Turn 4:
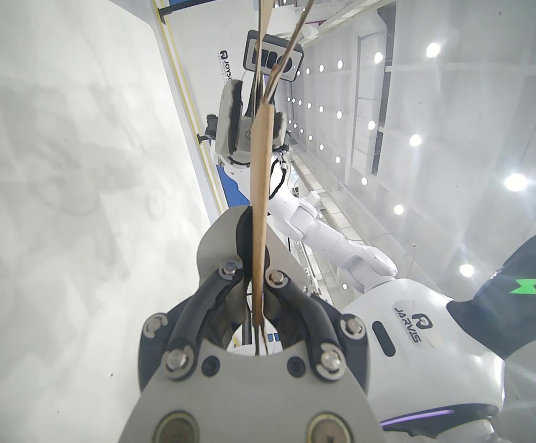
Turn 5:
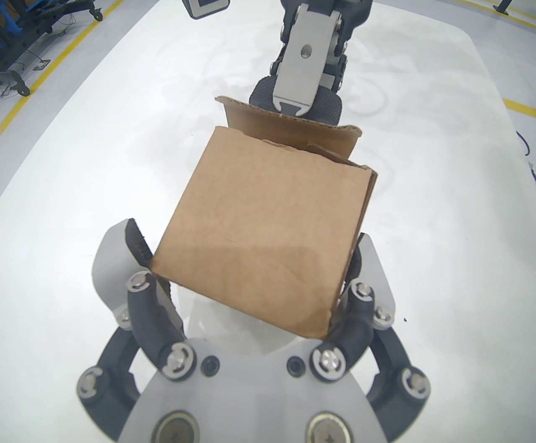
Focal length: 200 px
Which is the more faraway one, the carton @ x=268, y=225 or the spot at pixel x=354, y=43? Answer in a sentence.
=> Ranking the carton @ x=268, y=225 and the spot at pixel x=354, y=43 by depth, the farther comes out as the spot at pixel x=354, y=43.
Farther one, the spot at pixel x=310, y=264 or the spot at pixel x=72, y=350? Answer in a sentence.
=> Comparing the spot at pixel x=72, y=350 and the spot at pixel x=310, y=264, the more distant object is the spot at pixel x=72, y=350.
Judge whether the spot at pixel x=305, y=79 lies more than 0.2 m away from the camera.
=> no
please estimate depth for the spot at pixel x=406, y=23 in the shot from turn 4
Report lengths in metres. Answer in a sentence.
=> The camera sees the spot at pixel x=406, y=23 in the shot from turn 4 at a depth of 2.85 m.
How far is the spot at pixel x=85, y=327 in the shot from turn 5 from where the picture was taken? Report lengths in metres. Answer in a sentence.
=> The spot at pixel x=85, y=327 in the shot from turn 5 appears at a camera distance of 0.15 m.
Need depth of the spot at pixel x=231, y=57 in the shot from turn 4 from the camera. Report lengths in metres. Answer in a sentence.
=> The camera's distance to the spot at pixel x=231, y=57 in the shot from turn 4 comes out to 2.36 m.
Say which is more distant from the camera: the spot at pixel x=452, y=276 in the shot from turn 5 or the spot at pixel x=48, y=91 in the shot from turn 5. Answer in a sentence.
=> Of the spot at pixel x=452, y=276 in the shot from turn 5 and the spot at pixel x=48, y=91 in the shot from turn 5, the one farther from the camera is the spot at pixel x=48, y=91 in the shot from turn 5.
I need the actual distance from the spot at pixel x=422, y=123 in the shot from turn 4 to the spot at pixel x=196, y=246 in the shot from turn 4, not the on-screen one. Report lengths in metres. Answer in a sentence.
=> The distance of the spot at pixel x=422, y=123 in the shot from turn 4 from the spot at pixel x=196, y=246 in the shot from turn 4 is about 4.26 m.
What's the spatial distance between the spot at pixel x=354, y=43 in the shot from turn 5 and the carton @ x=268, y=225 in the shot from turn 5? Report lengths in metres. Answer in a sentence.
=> The distance of the spot at pixel x=354, y=43 in the shot from turn 5 from the carton @ x=268, y=225 in the shot from turn 5 is about 0.37 m.
